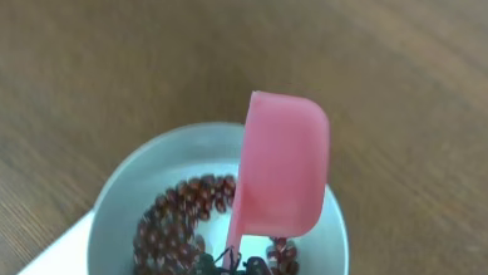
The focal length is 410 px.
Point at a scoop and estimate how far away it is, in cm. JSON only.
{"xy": [279, 199], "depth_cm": 10.9}
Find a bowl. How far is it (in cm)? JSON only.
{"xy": [197, 151], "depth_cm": 22.4}
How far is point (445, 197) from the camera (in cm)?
29.3
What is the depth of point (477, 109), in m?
0.325
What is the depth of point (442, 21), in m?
0.360
